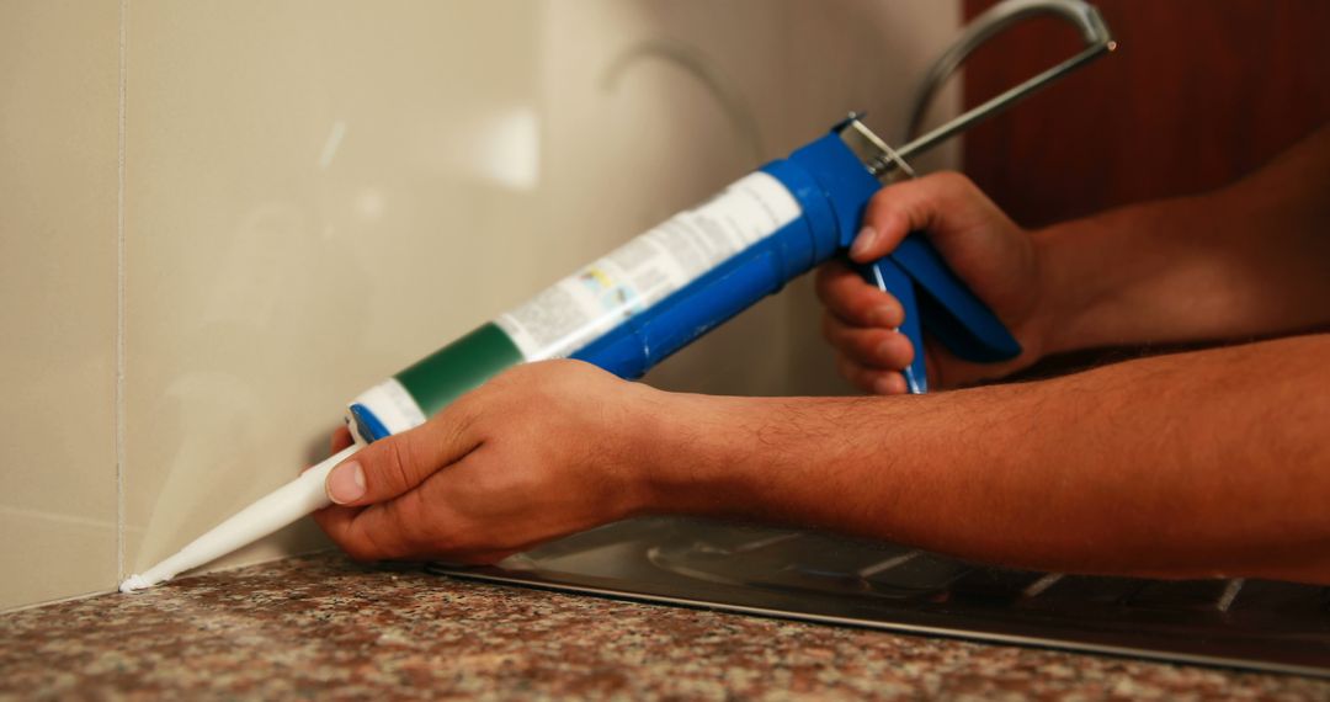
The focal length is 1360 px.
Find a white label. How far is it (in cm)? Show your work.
Pixel: (649, 267)
Opposite edges: (514, 341), (787, 190)
Span in the image = sqrt((787 - 514)^2 + (341 - 190)^2) = 312 px
Real span: about 13.3 cm
Depth = focal length * real span / span in the image = 1360 * 13.3 / 312 = 58.0 cm
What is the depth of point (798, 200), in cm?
62.8
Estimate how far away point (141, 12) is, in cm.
51.2
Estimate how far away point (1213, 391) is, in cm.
43.7
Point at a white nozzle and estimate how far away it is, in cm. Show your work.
Pixel: (248, 524)
Opposite edges: (120, 590), (360, 447)
Span in the image = sqrt((360 - 120)^2 + (590 - 447)^2) = 279 px
Real span: about 10.7 cm
Depth = focal length * real span / span in the image = 1360 * 10.7 / 279 = 52.2 cm
